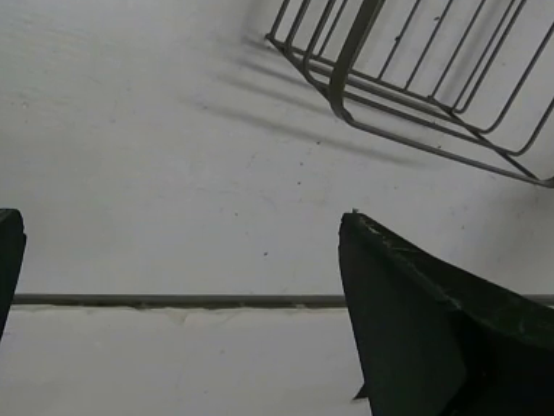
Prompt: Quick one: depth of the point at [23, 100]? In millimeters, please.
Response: 305 mm

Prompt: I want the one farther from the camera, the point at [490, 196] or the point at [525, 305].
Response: the point at [490, 196]

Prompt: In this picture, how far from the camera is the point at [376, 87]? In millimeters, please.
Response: 448 mm

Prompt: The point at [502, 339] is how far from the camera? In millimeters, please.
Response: 74 mm

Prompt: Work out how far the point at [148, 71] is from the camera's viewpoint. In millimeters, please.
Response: 338 mm

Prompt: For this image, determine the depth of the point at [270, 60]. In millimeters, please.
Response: 382 mm

